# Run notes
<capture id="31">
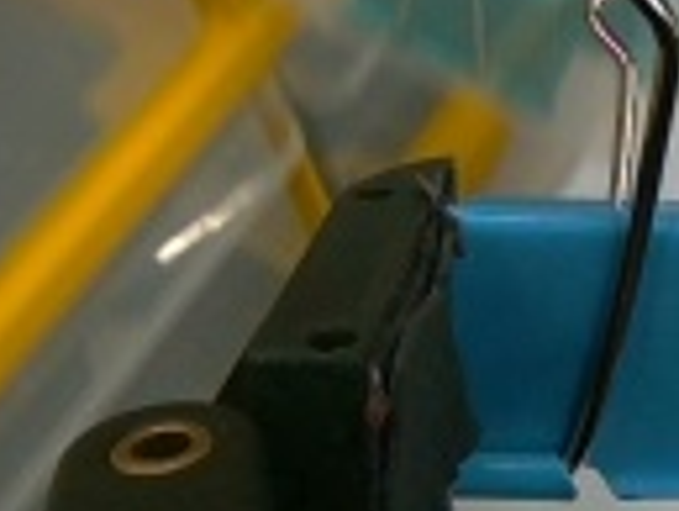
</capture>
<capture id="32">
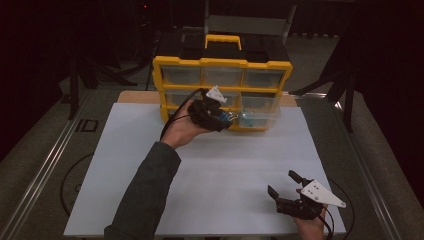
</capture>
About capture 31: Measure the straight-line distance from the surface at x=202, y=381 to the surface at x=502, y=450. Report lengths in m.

about 0.19 m

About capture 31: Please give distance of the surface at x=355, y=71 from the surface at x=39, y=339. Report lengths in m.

about 0.08 m

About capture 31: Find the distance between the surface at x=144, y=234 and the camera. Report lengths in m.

about 0.22 m

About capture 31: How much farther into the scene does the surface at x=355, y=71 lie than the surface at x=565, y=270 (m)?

about 0.15 m

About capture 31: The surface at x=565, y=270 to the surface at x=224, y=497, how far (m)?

about 0.03 m

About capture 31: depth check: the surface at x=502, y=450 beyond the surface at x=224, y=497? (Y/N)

Y

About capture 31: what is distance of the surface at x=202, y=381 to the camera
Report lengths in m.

about 0.28 m

